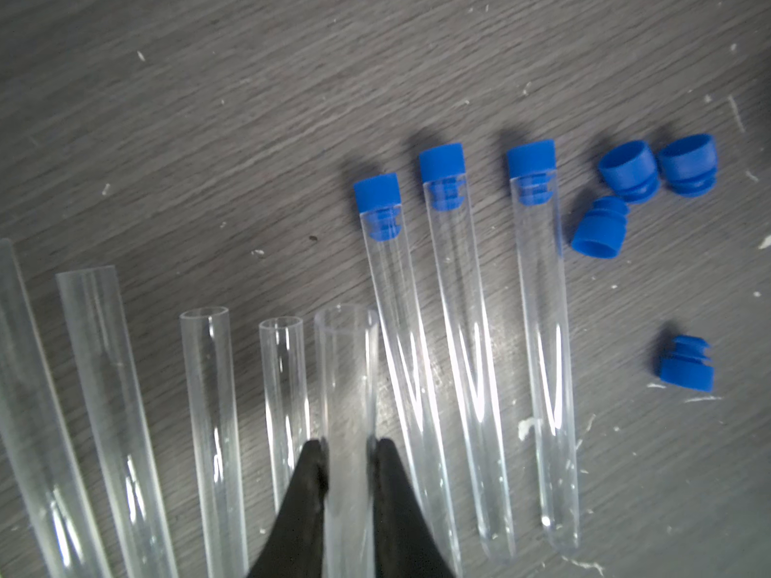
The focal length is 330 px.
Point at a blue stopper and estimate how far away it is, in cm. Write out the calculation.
Position in the image: (628, 163)
Edge pixels: (618, 146), (645, 201)
Size in the image = √((645 - 618)² + (201 - 146)²) = 61 px
True size ≈ 2.2 cm
Distance = focal length × true size / size in the image = 330 × 2.2 / 61 = 11.9 cm
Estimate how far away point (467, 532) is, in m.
0.144
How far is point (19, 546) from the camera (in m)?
0.119
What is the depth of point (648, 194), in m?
0.126
